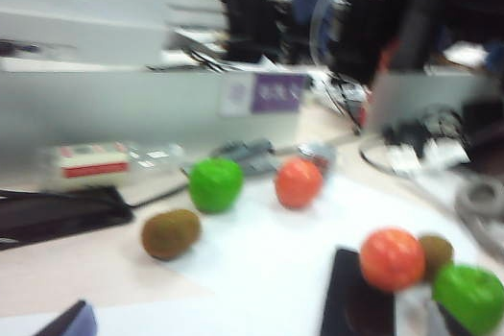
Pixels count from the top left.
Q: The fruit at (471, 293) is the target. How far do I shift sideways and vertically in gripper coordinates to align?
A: Right 18.7 cm / down 29.1 cm
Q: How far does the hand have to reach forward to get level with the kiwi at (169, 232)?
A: 31.9 cm
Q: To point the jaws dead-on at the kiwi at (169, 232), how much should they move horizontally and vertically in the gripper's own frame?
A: Left 14.4 cm / down 26.5 cm
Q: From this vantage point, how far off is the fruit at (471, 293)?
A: 46.1 cm
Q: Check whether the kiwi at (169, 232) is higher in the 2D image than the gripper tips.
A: Yes
